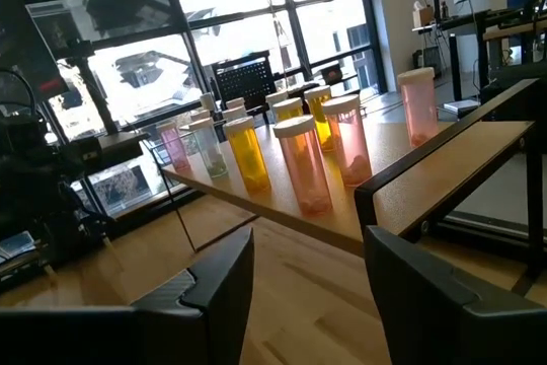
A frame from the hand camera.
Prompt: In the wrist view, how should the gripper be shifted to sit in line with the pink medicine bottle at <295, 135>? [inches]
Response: left: 0.1 inches, up: 0.5 inches

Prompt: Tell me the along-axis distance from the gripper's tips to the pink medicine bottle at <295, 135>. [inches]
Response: 3.9 inches

